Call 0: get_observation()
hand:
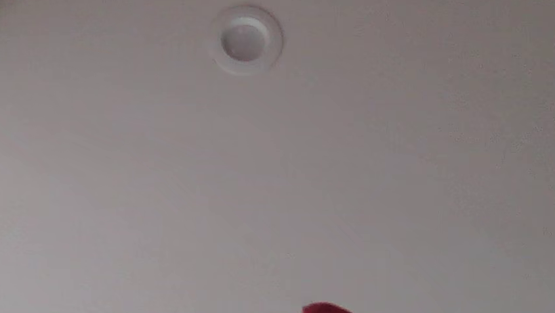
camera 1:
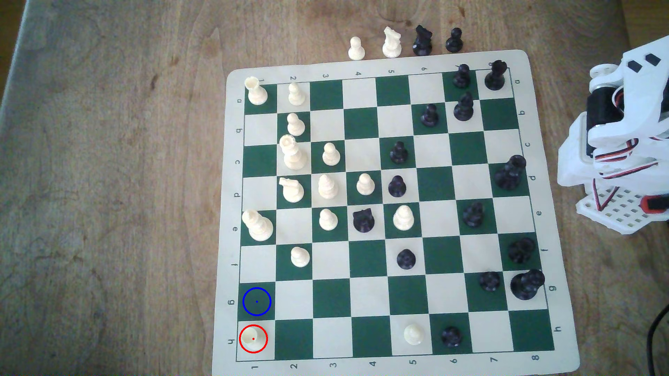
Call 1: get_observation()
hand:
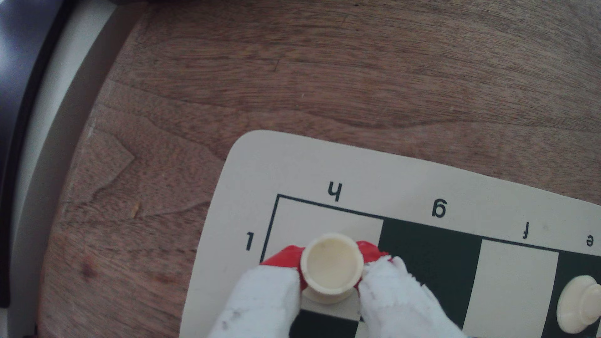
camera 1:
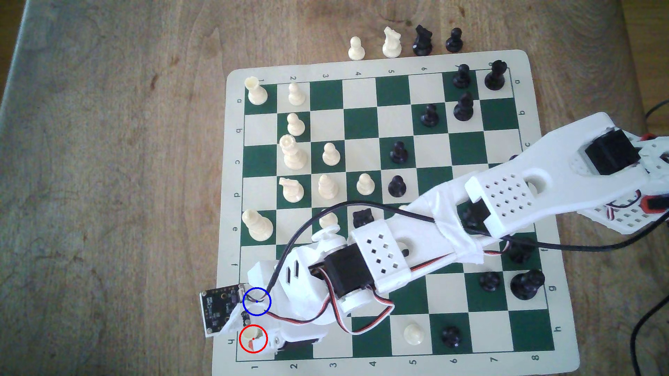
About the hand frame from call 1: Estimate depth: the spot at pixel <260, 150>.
Looks like 141 millimeters.

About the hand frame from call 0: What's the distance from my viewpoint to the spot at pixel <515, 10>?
That's 773 millimeters.

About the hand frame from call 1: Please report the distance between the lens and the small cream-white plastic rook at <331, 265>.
106 millimeters, roughly.

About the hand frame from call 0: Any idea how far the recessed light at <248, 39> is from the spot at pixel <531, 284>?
Best guess: 349 millimeters.

